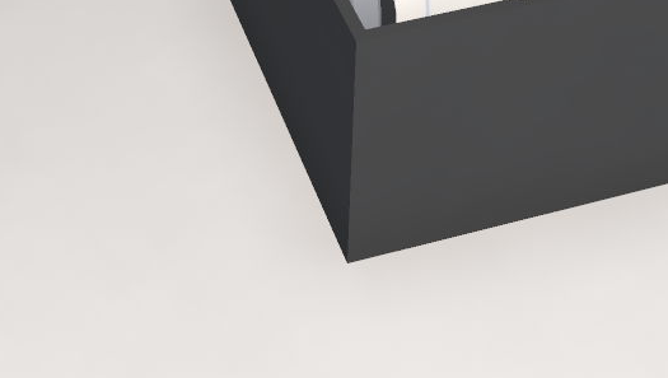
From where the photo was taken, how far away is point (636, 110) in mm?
521

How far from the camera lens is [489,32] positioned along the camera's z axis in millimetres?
461

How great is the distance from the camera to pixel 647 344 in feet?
1.663

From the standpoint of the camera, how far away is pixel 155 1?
0.644m

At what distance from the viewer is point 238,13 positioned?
0.633 m

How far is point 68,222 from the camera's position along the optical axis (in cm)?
54.4

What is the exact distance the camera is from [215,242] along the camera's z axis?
1.764 ft

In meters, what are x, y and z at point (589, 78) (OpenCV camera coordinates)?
(0.098, -0.042, 0.498)

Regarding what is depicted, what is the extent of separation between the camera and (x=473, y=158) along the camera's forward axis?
50.9 cm

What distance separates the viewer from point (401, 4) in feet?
1.821
